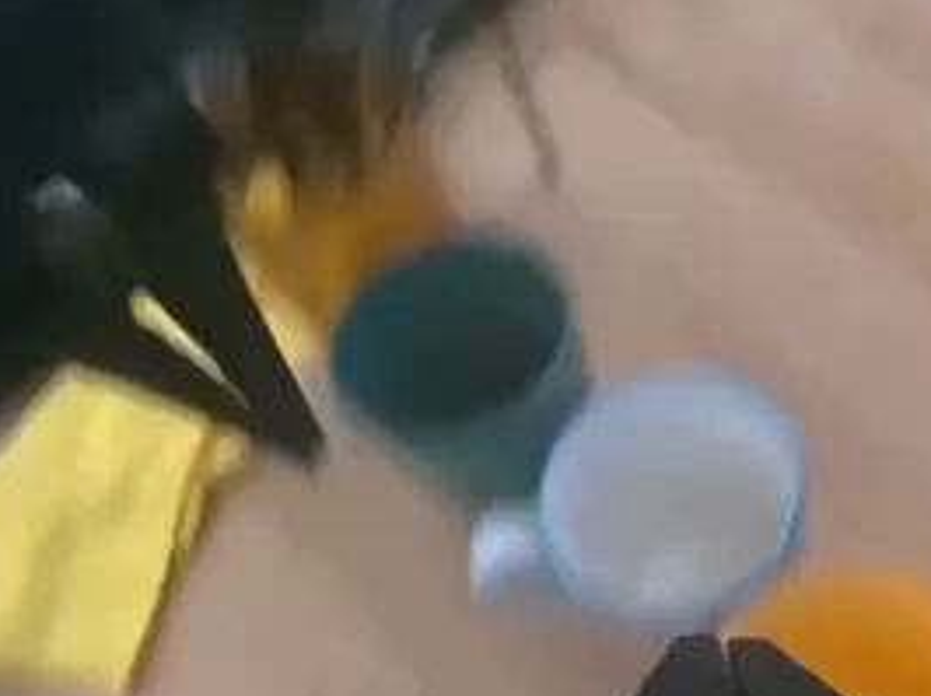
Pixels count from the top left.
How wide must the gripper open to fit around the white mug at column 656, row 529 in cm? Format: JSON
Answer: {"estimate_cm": 8.5}
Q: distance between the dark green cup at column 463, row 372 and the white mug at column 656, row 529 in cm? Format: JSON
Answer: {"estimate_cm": 11.6}
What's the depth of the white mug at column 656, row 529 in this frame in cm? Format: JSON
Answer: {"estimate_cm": 36.1}
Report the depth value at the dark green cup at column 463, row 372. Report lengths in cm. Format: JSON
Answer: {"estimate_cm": 43.1}
